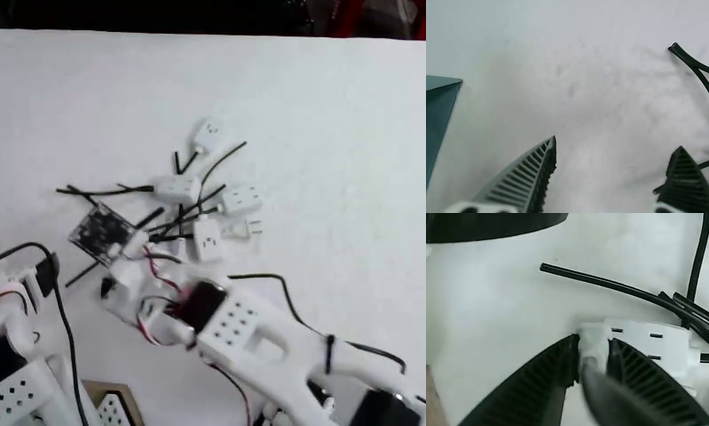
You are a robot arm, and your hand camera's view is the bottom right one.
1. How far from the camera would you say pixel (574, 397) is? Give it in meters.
0.191 m
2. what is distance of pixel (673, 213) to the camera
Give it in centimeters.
20.8 cm
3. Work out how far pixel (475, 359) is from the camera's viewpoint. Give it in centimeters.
19.9 cm
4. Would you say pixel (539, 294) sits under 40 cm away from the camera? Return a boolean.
true
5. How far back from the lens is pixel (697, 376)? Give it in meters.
0.187 m
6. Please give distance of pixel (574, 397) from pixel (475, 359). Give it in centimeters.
6.2 cm
